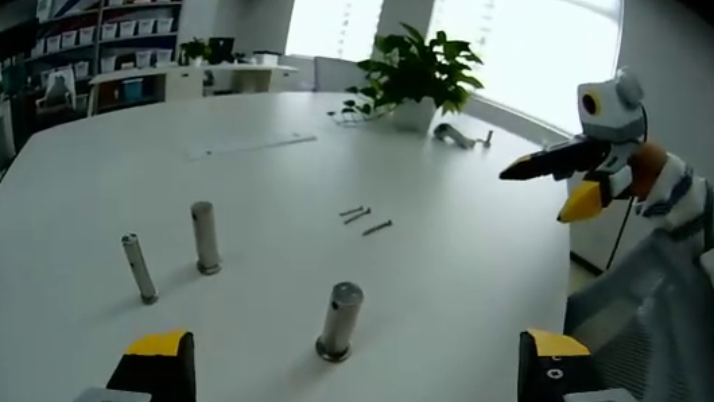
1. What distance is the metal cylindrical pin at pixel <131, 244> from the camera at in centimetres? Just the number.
15.9
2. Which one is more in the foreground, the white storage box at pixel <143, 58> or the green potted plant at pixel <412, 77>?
green potted plant
